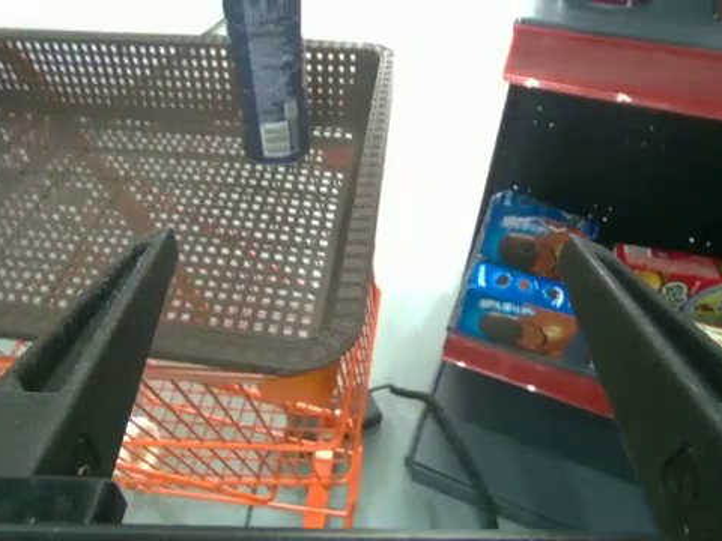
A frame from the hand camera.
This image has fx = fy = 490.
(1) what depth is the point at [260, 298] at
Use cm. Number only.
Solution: 36.5
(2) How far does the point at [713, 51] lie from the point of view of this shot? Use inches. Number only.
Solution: 13.5
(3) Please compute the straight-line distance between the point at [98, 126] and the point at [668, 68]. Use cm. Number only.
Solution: 50.4
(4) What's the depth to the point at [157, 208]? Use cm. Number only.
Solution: 42.1
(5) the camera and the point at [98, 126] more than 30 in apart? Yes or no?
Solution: No.
